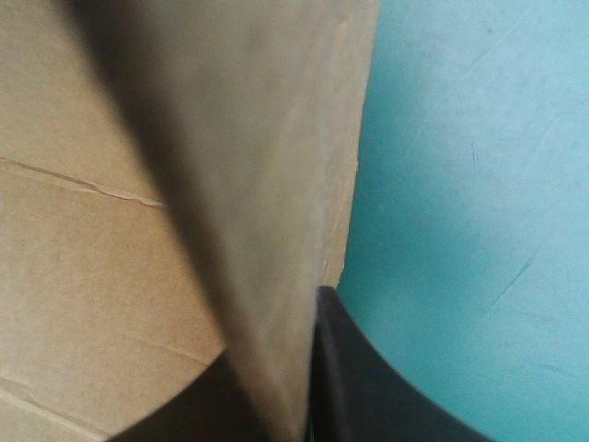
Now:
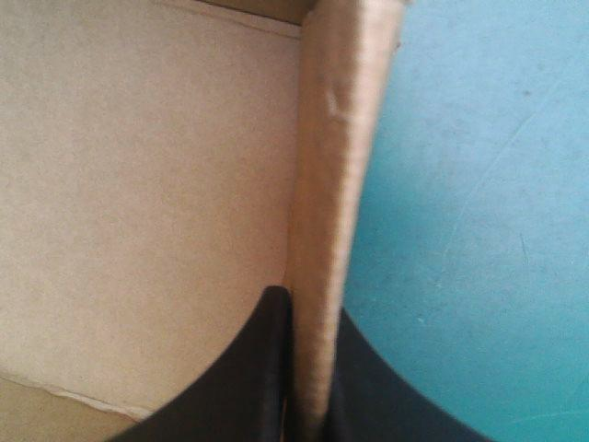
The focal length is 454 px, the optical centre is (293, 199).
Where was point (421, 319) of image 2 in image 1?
[382, 207]
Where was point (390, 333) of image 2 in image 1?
[356, 215]
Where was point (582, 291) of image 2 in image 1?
[517, 199]
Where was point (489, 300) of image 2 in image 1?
[439, 197]
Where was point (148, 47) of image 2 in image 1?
out of view
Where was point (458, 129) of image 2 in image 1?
[434, 53]
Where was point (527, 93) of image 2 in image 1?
[490, 30]
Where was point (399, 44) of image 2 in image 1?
out of view
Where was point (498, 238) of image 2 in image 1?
[453, 145]
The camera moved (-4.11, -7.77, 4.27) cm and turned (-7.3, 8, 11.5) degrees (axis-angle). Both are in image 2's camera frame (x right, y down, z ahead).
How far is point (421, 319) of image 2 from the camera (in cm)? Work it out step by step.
Match in image 1: (382, 207)
Lens distortion: small
Corrected for the turn = (382, 207) rotated by (7.3, -8, -11.5) degrees = (312, 138)
Parallax in y = 138 − 319 = -181 px
Pixels from centre = 138 − 199 = -61 px
Depth = (focal length × move down − pixels from centre × move ahead) ÷ parallax = (454 × (-7.77) − (-61) × 4.27) ÷ (-181) = (-3527.58 − (-260.47)) ÷ (-181) = -3267.11 ÷ (-181) = 18.1 cm
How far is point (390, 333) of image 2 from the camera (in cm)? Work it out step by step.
Match in image 1: (356, 215)
Lens distortion: small
Corrected for the turn = (356, 215) rotated by (7.3, -8, -11.5) degrees = (289, 151)
Parallax in y = 151 − 333 = -182 px
Pixels from centre = 151 − 199 = -48 px
Depth = (focal length × move down − pixels from centre × move ahead) ÷ parallax = (454 × (-7.77) − (-48) × 4.27) ÷ (-182) = (-3527.58 − (-204.96)) ÷ (-182) = -3322.62 ÷ (-182) = 18.3 cm
